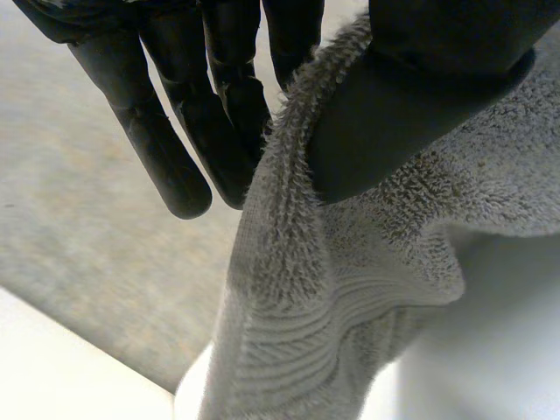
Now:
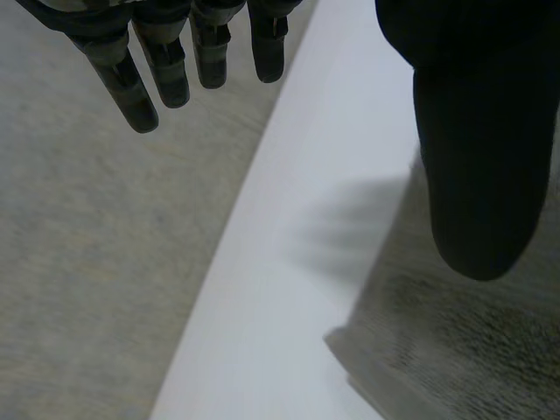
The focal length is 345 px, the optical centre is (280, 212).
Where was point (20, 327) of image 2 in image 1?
[139, 274]
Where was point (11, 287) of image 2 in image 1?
[143, 247]
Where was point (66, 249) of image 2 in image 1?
[181, 234]
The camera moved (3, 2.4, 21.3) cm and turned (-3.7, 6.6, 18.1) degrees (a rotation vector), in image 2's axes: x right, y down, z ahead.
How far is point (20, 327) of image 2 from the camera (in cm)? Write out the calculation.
Same point in image 1: (139, 274)
Lens distortion: small
Corrected for the turn = (139, 274) rotated by (3.7, -6.6, -18.1) degrees = (118, 303)
Disparity in x = 118 - 20 = 98 px
Pixels from centre = 118 - 280 = -162 px
Depth = (focal length * move right - pixels from centre * move ahead) / disparity = (345 * 3 - (-162) * 21.3) / 98 = (1035 - (-3450.6)) / 98 = 4485.6 / 98 = 45.8 cm
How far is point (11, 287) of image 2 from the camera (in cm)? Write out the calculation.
Same point in image 1: (143, 247)
Lens distortion: small
Corrected for the turn = (143, 247) rotated by (3.7, -6.6, -18.1) degrees = (112, 275)
Disparity in x = 112 - 11 = 101 px
Pixels from centre = 112 - 280 = -168 px
Depth = (focal length * move right - pixels from centre * move ahead) / disparity = (345 * 3 - (-168) * 21.3) / 101 = (1035 - (-3578.4)) / 101 = 4613.4 / 101 = 45.7 cm
